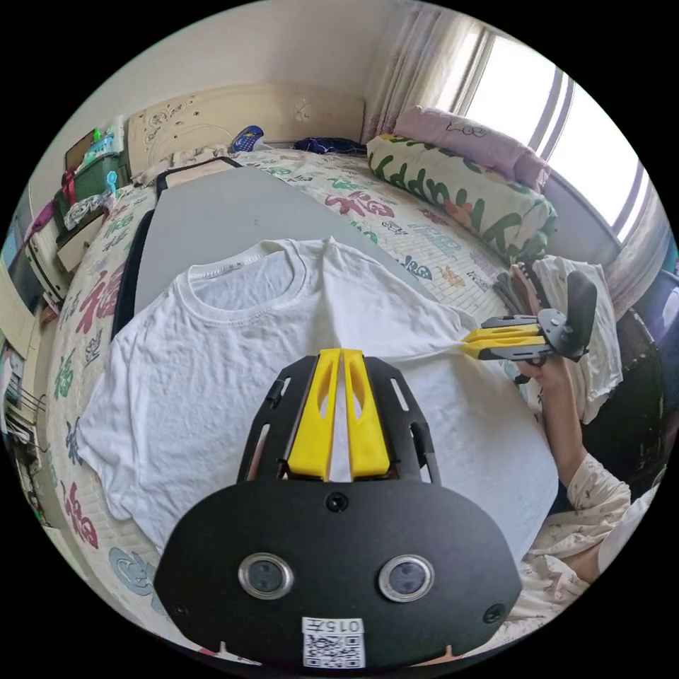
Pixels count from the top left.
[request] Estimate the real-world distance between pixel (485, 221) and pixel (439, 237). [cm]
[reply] 26 centimetres
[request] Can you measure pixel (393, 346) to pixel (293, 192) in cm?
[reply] 54 centimetres
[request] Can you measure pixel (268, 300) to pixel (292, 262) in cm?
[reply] 8 centimetres
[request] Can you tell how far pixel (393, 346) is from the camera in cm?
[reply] 24 centimetres
